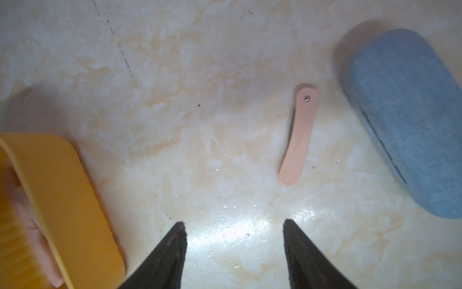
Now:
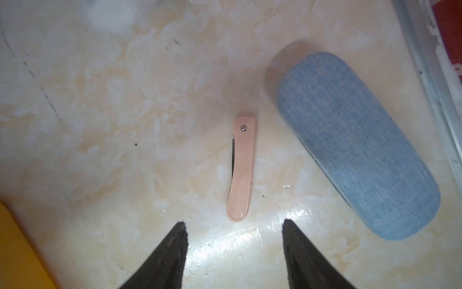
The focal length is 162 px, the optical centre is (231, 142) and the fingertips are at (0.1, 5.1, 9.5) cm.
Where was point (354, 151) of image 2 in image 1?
[425, 125]
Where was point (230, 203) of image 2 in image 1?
[283, 169]
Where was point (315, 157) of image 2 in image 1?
[379, 130]
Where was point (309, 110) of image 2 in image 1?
[384, 82]
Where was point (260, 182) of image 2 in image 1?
[313, 153]
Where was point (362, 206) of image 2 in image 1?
[423, 180]
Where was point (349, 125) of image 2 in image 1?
[423, 99]
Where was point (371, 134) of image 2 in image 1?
[445, 110]
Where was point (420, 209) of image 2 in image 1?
out of view
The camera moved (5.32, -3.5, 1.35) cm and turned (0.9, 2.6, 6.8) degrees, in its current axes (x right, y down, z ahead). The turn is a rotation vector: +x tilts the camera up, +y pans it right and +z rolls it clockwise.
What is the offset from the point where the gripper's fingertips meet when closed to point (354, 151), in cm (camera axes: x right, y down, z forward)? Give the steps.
Match in image 1: (425, 125)
Lens distortion: small
Corrected for the turn = (425, 125) rotated by (-0.9, -2.6, -6.8) degrees = (405, 107)
Shift in x = 405 - 354 = 51 px
Pixels from centre = 405 - 231 = 174 px
Depth = (focal length * move right - pixels from centre * move ahead) / shift = (162 * 5.32 - 174 * 1.35) / 51 = (861.84 - 234.9) / 51 = 626.94 / 51 = 12.3 cm
Right of the camera = (x - centre x) * depth / focal length = (354 - 231) * 12.3 / 162 = 9.3 cm
Down from the camera = (y - centre y) * depth / focal length = (151 - 142) * 12.3 / 162 = 0.7 cm
From the fingertips = (right, down, depth) - fingertips = (9.3, 0.7, 12.3) - (0.1, 5.1, 9.5) = (9.2, -4.4, 2.8) cm
Between the fingers? no
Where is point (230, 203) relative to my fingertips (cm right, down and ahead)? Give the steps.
Match in image 1: (283, 169)
Lens distortion: small
Corrected for the turn = (283, 169) rotated by (-0.9, -2.6, -6.8) degrees = (278, 165)
Shift in x = 278 - 230 = 48 px
Pixels from centre = 278 - 231 = 47 px
Depth = (focal length * move right - pixels from centre * move ahead) / shift = (162 * 5.32 - 47 * 1.35) / 48 = (861.84 - 63.45) / 48 = 798.39 / 48 = 16.6 cm
Right of the camera: about -0.1 cm
Down from the camera: about 5.9 cm
From the fingertips = (right, down, depth) - fingertips = (-0.1, 5.9, 16.6) - (0.1, 5.1, 9.5) = (-0.2, 0.8, 7.1) cm
Between the fingers? no
